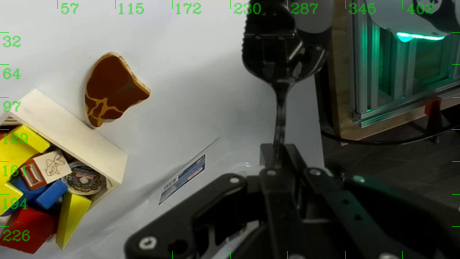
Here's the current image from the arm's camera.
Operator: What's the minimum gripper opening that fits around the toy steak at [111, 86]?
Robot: 6.8 centimetres.
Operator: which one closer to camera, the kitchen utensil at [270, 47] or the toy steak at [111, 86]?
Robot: The kitchen utensil.
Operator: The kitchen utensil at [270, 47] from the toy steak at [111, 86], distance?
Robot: 22.4 centimetres.
